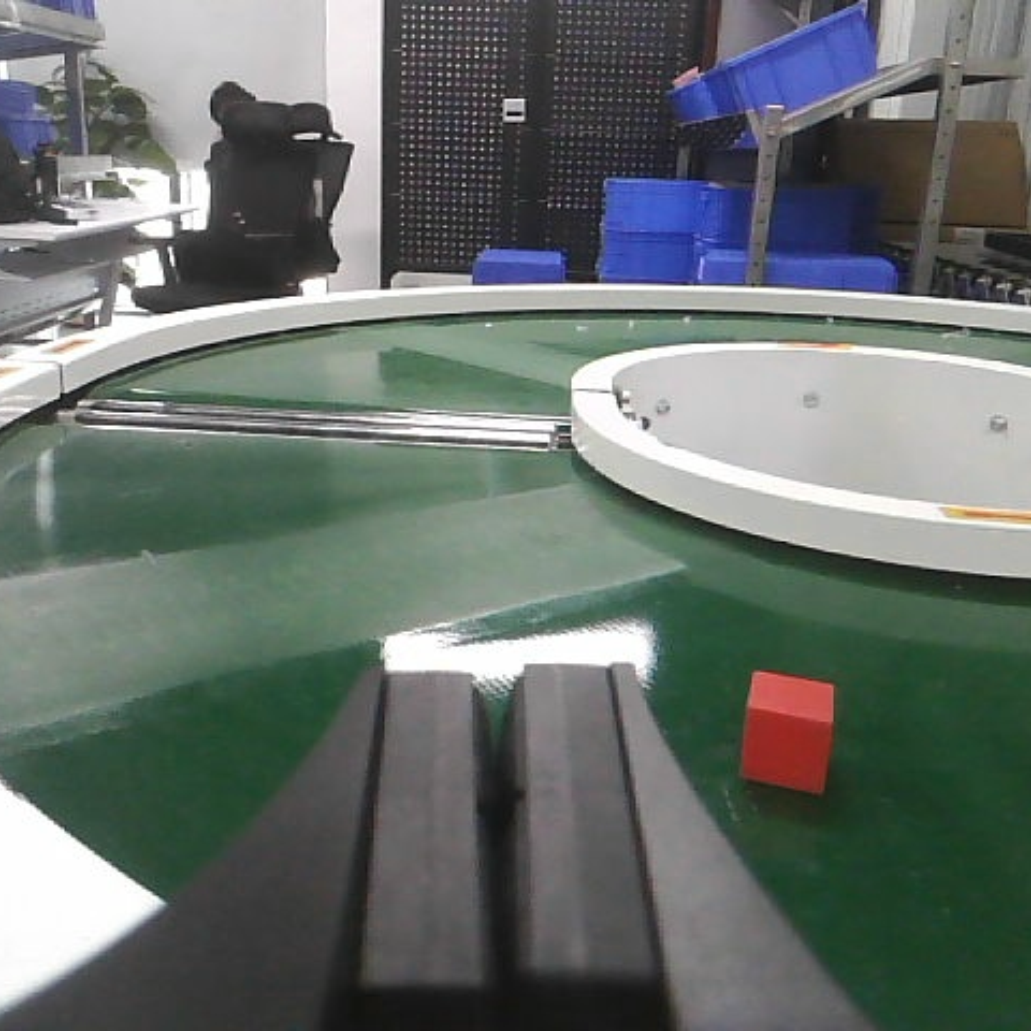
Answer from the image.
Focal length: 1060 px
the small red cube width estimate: 0.034 metres
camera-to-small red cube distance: 0.440 metres
